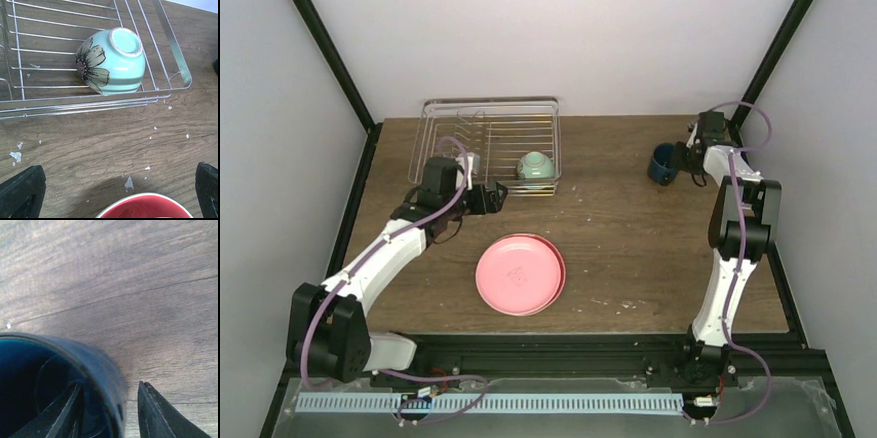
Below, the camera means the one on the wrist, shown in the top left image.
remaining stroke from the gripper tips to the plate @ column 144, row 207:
9 cm
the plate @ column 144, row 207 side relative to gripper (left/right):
Right
